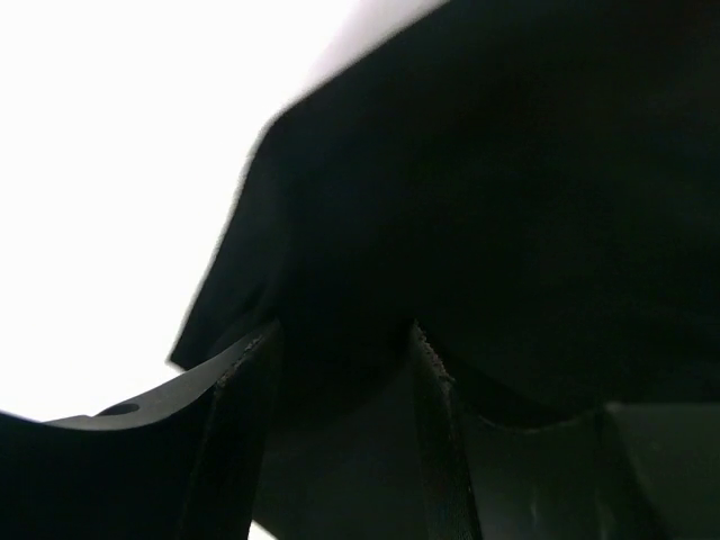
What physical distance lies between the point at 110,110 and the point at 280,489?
0.160 meters

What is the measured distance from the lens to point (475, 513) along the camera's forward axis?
0.215ft

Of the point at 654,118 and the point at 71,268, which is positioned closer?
the point at 654,118

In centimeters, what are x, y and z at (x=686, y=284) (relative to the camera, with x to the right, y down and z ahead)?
(11.4, 0.3, 15.3)

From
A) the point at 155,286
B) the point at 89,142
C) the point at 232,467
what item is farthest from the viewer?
the point at 155,286

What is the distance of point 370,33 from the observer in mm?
134

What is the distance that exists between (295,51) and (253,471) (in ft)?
0.400

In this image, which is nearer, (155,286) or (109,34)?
(109,34)

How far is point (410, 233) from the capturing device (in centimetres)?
15.2

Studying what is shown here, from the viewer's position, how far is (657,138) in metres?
0.137

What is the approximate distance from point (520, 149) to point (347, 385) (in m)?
0.104

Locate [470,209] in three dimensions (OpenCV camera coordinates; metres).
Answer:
(0.037, -0.022, 0.149)

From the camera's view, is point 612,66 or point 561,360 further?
point 561,360

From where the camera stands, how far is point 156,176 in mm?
157

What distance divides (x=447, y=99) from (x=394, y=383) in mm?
102

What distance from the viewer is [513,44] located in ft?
0.428

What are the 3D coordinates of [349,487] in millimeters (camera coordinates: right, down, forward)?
(-5, 90, 186)

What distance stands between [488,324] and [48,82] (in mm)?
174

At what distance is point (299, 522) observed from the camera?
0.630ft

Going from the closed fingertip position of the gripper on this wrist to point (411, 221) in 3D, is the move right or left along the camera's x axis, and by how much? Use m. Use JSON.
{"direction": "right", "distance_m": 0.023}

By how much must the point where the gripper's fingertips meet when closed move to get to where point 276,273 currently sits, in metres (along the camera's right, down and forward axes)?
(-0.024, -0.017, 0.008)

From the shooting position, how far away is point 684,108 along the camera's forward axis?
0.437 ft

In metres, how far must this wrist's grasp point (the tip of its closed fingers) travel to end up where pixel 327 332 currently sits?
0.016

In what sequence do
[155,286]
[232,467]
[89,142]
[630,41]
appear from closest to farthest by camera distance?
1. [232,467]
2. [630,41]
3. [89,142]
4. [155,286]

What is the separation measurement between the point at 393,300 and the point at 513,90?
3.10 inches

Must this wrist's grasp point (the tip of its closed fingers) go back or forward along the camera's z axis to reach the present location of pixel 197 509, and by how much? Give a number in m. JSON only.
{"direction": "back", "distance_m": 0.077}

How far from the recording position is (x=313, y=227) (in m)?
0.151
